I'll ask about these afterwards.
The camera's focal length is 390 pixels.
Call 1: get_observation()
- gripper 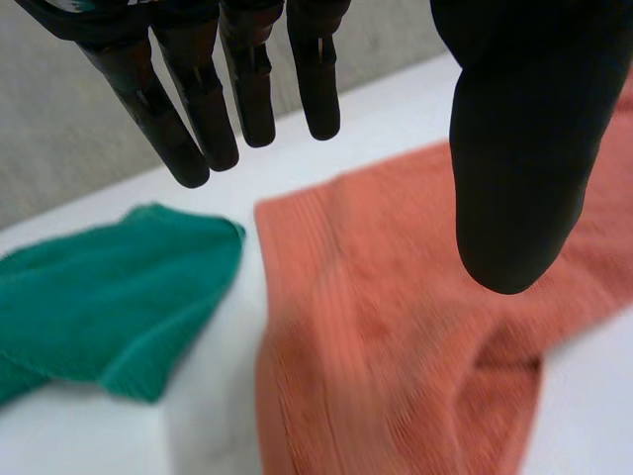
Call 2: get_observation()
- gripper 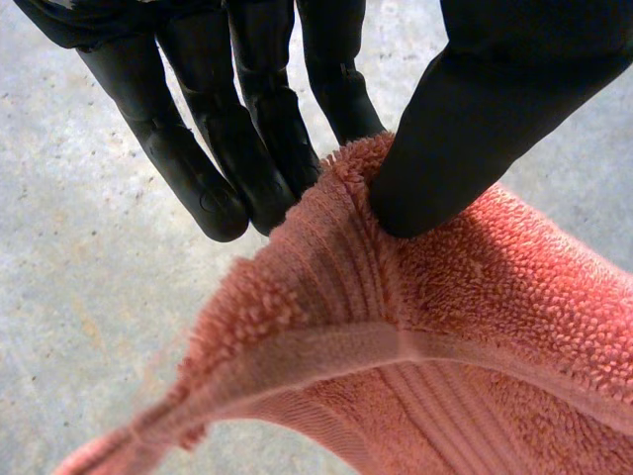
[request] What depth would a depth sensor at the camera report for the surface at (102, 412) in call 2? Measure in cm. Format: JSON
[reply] {"value_cm": 64.4}
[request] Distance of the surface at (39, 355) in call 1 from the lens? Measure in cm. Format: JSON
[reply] {"value_cm": 25.7}
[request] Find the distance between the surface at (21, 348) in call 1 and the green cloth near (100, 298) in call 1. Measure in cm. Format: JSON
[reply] {"value_cm": 5.6}
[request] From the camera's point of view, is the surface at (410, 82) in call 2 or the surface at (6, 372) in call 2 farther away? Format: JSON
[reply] {"value": "surface at (410, 82) in call 2"}
